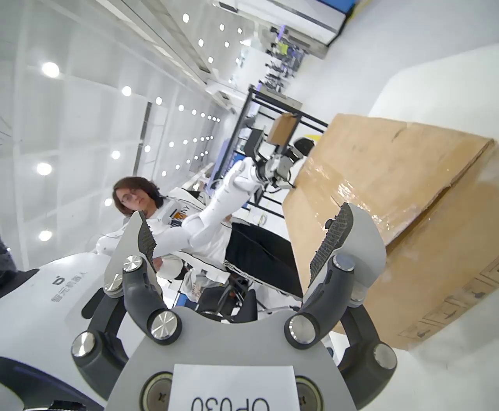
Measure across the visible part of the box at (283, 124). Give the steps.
Physical size ≈ 22.4 cm
Opposite edges: (275, 144), (289, 112)
Apparent size = √((289 - 275)² + (144 - 112)²) = 35 px
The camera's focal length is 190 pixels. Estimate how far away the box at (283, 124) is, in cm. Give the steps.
Distance from the camera = focal length × physical size / apparent size = 190 × 22.4 / 35 = 121.6 cm
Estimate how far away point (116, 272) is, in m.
0.08
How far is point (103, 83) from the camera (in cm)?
259.0
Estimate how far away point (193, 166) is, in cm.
562.5
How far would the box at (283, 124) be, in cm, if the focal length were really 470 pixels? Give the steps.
Distance from the camera = focal length × physical size / apparent size = 470 × 22.4 / 35 = 300.8 cm
